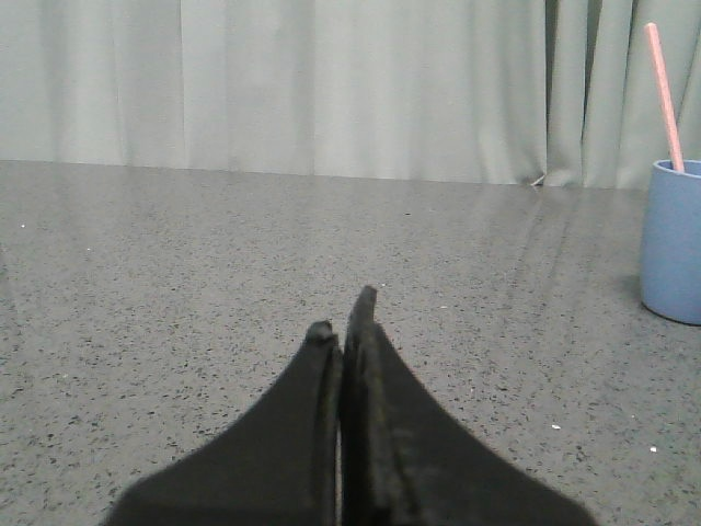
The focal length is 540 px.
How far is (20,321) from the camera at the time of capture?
339mm

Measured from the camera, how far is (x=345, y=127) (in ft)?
2.542

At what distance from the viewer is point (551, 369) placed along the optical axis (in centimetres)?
31.7

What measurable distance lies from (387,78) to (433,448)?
2.379 feet

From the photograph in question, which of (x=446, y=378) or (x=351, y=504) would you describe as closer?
(x=351, y=504)

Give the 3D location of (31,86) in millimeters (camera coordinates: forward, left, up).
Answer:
(748, 442, 211)

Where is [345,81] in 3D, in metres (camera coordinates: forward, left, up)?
(0.753, 0.008, 0.220)

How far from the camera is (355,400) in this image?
9.6 centimetres

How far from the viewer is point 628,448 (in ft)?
0.836

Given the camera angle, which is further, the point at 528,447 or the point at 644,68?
the point at 644,68

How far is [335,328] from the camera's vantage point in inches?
13.79

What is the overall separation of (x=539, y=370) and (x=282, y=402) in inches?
10.55

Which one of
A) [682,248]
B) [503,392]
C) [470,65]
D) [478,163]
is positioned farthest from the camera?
[478,163]

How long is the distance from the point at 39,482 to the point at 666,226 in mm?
388

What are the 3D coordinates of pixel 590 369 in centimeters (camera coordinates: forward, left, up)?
(31.9, -14.1, -7.7)

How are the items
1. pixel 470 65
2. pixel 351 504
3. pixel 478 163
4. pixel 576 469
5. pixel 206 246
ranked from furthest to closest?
pixel 478 163 > pixel 470 65 > pixel 206 246 > pixel 576 469 > pixel 351 504

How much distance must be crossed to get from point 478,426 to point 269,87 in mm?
595

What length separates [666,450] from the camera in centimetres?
25.4

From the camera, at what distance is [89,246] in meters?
0.473

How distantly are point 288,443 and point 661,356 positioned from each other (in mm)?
338

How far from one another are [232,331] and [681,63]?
2.402ft

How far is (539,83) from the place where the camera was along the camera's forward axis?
2.413 ft

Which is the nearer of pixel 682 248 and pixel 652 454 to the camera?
pixel 652 454
